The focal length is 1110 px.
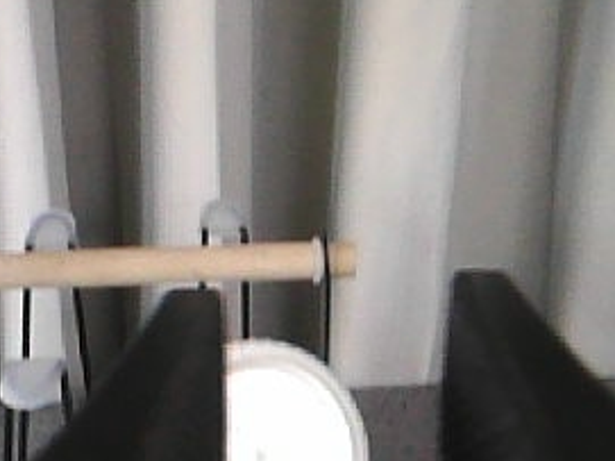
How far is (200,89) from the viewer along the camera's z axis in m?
0.53

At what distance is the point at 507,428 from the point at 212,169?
1.544 ft

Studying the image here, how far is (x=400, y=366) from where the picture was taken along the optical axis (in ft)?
2.09

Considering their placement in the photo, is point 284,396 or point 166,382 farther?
point 284,396

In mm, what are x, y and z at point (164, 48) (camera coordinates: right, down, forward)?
(-67, -85, 520)

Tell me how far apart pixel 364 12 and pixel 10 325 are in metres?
0.24

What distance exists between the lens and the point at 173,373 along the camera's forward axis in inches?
3.62

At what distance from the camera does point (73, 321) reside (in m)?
0.56

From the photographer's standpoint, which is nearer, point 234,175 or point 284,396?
point 284,396

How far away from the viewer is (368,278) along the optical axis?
23.66 inches

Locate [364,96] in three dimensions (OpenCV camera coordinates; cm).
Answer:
(2.8, -6.5, 54.1)

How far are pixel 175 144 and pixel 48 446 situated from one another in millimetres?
469

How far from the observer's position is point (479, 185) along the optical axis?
58.7 centimetres

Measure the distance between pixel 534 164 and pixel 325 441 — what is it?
0.826 feet

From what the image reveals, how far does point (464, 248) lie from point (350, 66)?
0.13 metres

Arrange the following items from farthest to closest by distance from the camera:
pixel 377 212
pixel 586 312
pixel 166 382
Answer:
pixel 586 312 > pixel 377 212 > pixel 166 382

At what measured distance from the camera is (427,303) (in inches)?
23.96

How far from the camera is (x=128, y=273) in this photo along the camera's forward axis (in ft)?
1.40

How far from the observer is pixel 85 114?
0.54 m

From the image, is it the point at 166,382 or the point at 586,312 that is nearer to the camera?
the point at 166,382

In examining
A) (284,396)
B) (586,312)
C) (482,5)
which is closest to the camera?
(284,396)

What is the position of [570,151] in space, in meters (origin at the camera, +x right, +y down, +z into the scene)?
(0.144, -0.043, 0.602)

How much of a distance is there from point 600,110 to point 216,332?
518mm
